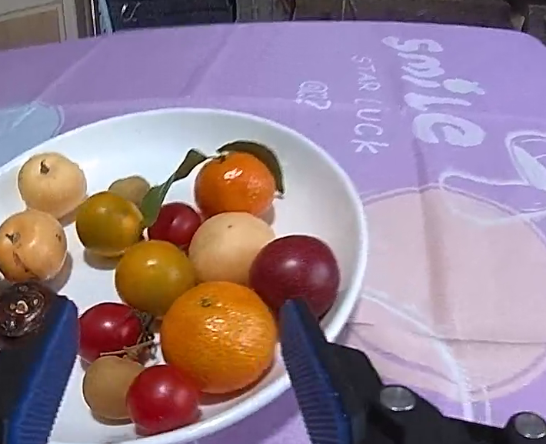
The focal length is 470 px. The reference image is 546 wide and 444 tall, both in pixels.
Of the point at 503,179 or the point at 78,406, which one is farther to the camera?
the point at 503,179

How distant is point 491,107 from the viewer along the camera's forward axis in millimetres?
398

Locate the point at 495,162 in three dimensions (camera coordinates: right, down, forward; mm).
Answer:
(174, -42, 335)

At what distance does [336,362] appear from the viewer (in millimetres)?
96

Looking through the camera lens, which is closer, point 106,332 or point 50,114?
point 106,332

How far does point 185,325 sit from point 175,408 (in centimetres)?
3.5

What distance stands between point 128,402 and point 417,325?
0.146 m

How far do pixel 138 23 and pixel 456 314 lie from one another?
1.323 m

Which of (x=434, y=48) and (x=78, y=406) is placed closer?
(x=78, y=406)

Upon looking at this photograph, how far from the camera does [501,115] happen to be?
0.388 meters

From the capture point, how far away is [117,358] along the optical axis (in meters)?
0.184

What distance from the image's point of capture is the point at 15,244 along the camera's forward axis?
0.227m

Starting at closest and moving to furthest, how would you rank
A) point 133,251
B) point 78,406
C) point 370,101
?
1. point 78,406
2. point 133,251
3. point 370,101

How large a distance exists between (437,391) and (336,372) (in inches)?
5.45

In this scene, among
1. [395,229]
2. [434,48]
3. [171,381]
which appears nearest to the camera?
[171,381]

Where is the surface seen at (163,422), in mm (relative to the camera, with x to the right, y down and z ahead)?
(-38, 75, 161)

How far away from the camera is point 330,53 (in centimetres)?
50.2

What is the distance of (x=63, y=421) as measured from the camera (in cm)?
18.3

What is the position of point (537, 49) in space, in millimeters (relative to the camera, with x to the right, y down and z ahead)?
(351, -206, 509)

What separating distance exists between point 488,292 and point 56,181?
26.7cm

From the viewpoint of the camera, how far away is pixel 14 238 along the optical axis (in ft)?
0.750

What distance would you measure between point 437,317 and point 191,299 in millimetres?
131

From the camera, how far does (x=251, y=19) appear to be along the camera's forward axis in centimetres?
127.1
